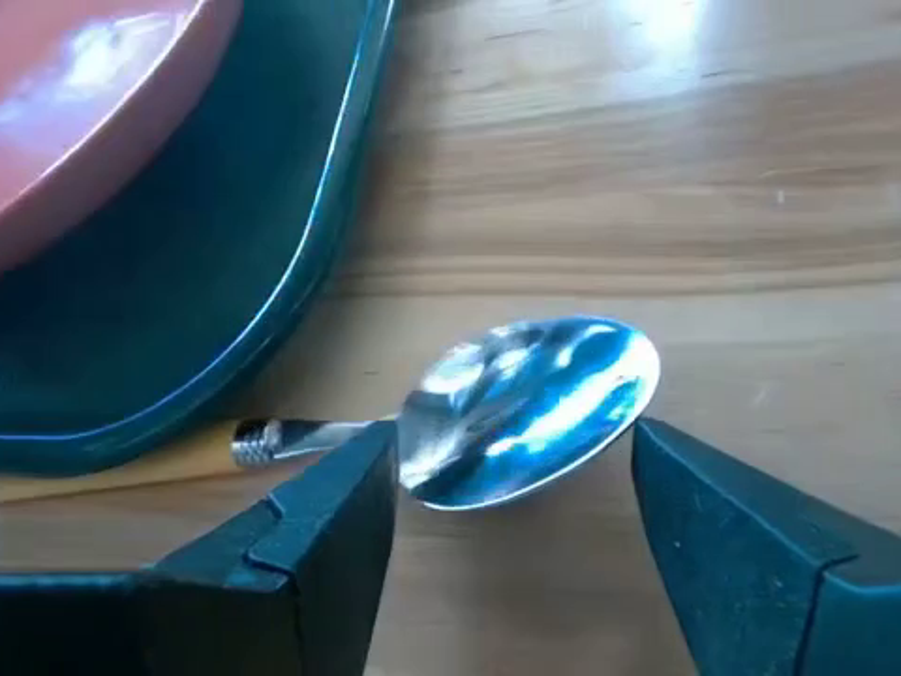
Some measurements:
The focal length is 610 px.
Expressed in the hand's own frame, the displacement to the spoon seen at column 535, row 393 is 3 millimetres to the right, 6 millimetres up and 9 millimetres forward.
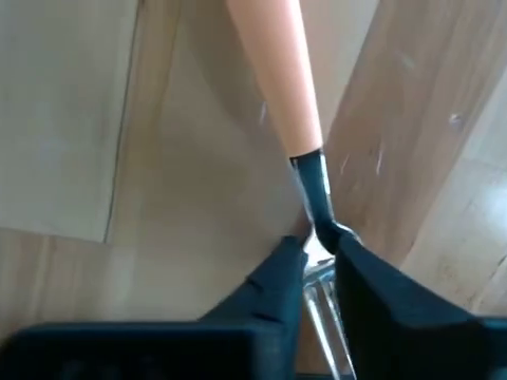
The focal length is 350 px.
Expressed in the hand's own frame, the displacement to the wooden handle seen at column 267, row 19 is 14 millimetres to the left, 64 millimetres up and 20 millimetres back.
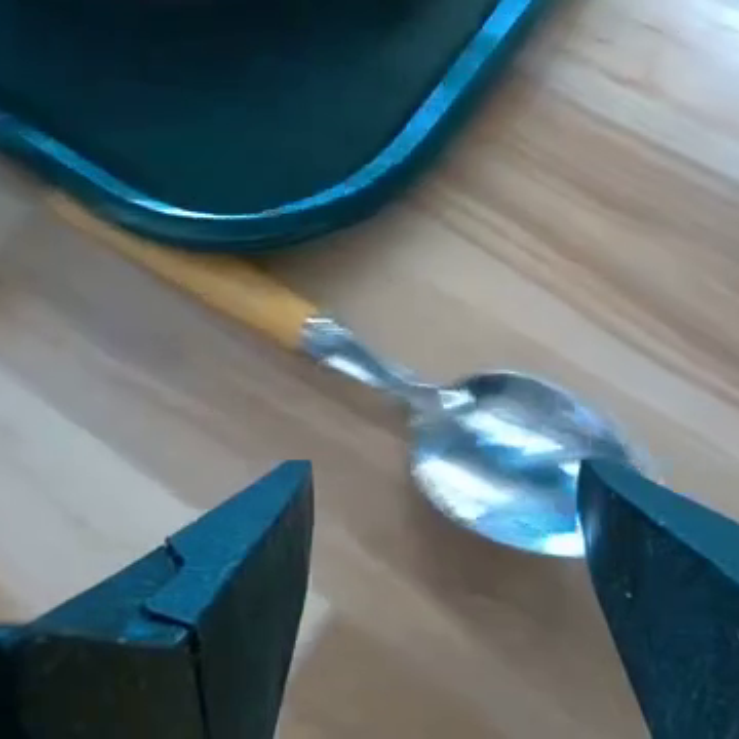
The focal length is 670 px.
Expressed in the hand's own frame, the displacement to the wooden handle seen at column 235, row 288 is 56 millimetres to the left, 10 millimetres up and 96 millimetres forward.
